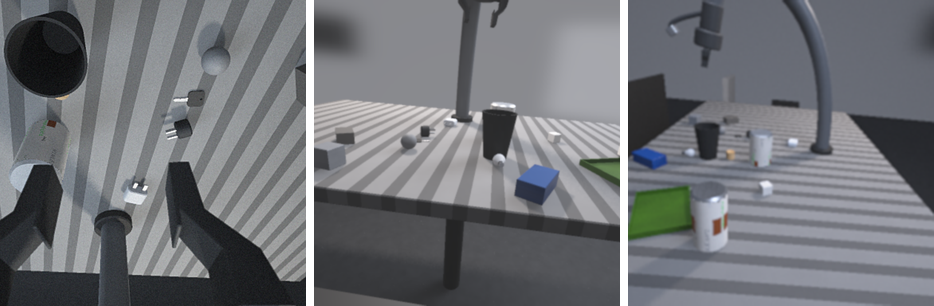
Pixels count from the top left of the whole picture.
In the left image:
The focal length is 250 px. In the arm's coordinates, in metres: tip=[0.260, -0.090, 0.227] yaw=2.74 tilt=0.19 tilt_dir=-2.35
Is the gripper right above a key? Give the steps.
Key: at (193, 98)
Spot straight below the gripper: (109, 27)
Error right in the picture ≈ 0.130 m
Error up in the picture ≈ -0.117 m
Picture right, in the arm's axes = (cos(yaw), sin(yaw)) = (cos(2.74), sin(2.74)) = (-0.920, 0.391)
Picture up, in the arm's axes = (-sin(yaw), cos(yaw)) = (-0.391, -0.920)
Move = error right · picture right + error up · picture up = 0.130 · (-0.920, 0.391) + (-0.117) · (-0.391, -0.920) = (-0.074, 0.158) m
Target = tip + move = (0.260, -0.090) + (-0.074, 0.158) = (0.186, 0.068) m
Length of the move = √((-0.074)² + 0.158²) = 0.174 m
Lined up (within 0.02 m)? 0.174 ≥ 0.02, so no
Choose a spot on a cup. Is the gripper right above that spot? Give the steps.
Cup: at (47, 54)
Spot straight below the gripper: (109, 27)
Error right in the picture ≈ -0.085 m
Error up in the picture ≈ -0.024 m
Picture right, in the arm's axes = (cos(yaw), sin(yaw)) = (cos(2.74), sin(2.74)) = (-0.920, 0.391)
Picture up, in the arm's axes = (-sin(yaw), cos(yaw)) = (-0.391, -0.920)
Move = error right · picture right + error up · picture up = -0.085 · (-0.920, 0.391) + (-0.024) · (-0.391, -0.920) = (0.088, -0.011) m
Target = tip + move = (0.260, -0.090) + (0.088, -0.011) = (0.348, -0.101) m
Length of the move = √(0.088² + (-0.011)²) = 0.089 m
Lined up (within 0.02 m)? 0.089 ≥ 0.02, so no
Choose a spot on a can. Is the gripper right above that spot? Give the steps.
Can: at (40, 150)
Spot straight below the gripper: (109, 27)
Error right in the picture ≈ -0.109 m
Error up in the picture ≈ -0.138 m
Picture right, in the arm's axes = (cos(yaw), sin(yaw)) = (cos(2.74), sin(2.74)) = (-0.920, 0.391)
Picture up, in the arm's axes = (-sin(yaw), cos(yaw)) = (-0.391, -0.920)
Move = error right · picture right + error up · picture up = -0.109 · (-0.920, 0.391) + (-0.138) · (-0.391, -0.920) = (0.154, 0.084) m
Target = tip + move = (0.260, -0.090) + (0.154, 0.084) = (0.414, -0.006) m
Length of the move = √(0.154² + 0.084²) = 0.175 m
Lined up (within 0.02 m)? 0.175 ≥ 0.02, so no
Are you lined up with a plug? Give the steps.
Plug: at (135, 193)
Spot straight below the gripper: (109, 27)
Error right in the picture ≈ 0.030 m
Error up in the picture ≈ -0.313 m
Picture right, in the arm's axes = (cos(yaw), sin(yaw)) = (cos(2.74), sin(2.74)) = (-0.920, 0.391)
Picture up, in the arm's axes = (-sin(yaw), cos(yaw)) = (-0.391, -0.920)
Move = error right · picture right + error up · picture up = 0.030 · (-0.920, 0.391) + (-0.313) · (-0.391, -0.920) = (0.095, 0.300) m
Target = tip + move = (0.260, -0.090) + (0.095, 0.300) = (0.355, 0.210) m
Length of the move = √(0.095² + 0.300²) = 0.315 m
Lined up (within 0.02 m)? 0.315 ≥ 0.02, so no
